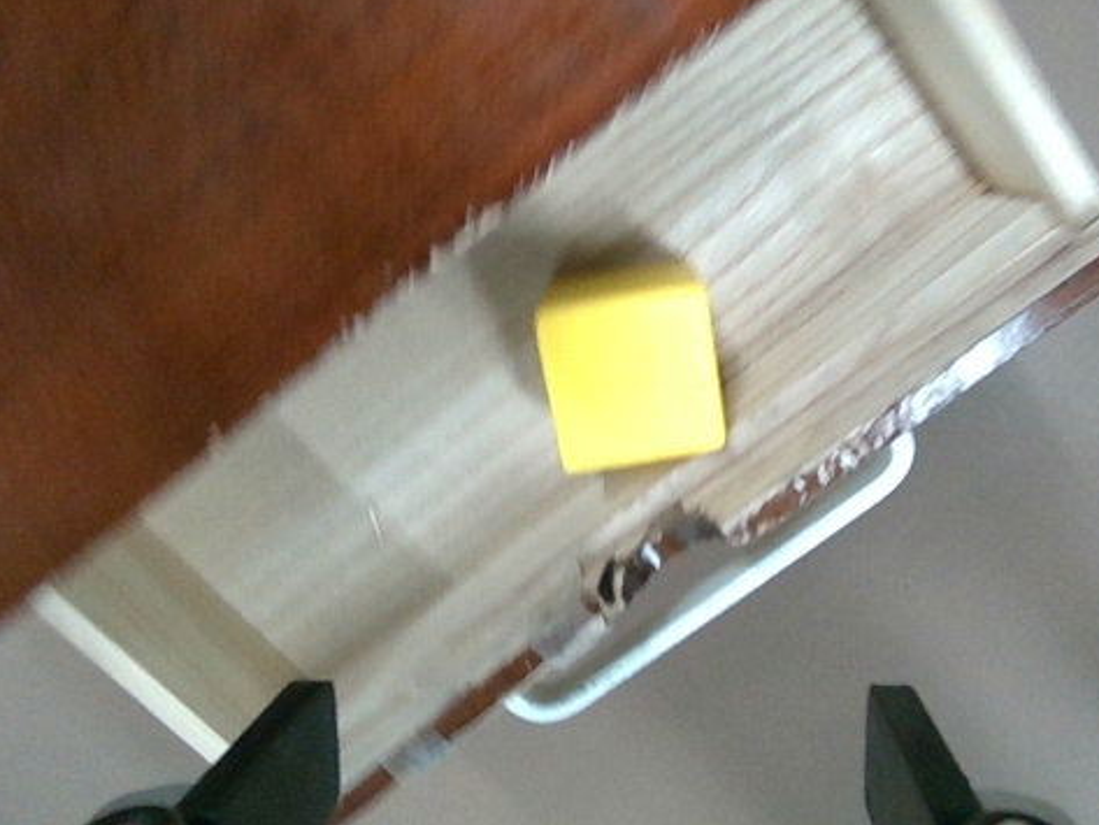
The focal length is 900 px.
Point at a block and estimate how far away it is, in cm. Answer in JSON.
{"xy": [630, 370], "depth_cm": 25.7}
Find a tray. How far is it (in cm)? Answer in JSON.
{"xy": [837, 198], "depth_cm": 29.7}
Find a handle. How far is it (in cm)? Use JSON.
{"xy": [721, 603], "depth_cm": 30.5}
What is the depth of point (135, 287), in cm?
20.9
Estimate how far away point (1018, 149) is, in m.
0.25
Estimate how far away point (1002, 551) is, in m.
0.46
